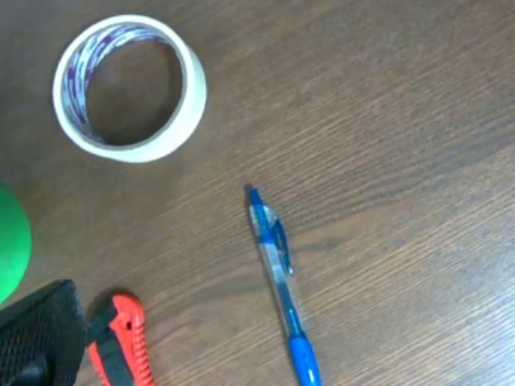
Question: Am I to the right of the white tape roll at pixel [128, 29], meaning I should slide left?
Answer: yes

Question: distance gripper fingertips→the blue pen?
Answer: approx. 8.0 in

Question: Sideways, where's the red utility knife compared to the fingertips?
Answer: 4.7 in to the left

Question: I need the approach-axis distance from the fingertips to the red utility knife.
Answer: approx. 5.5 in

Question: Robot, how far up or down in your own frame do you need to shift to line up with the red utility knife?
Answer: 6.0 in down

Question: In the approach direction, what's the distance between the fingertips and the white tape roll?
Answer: approx. 9.4 in

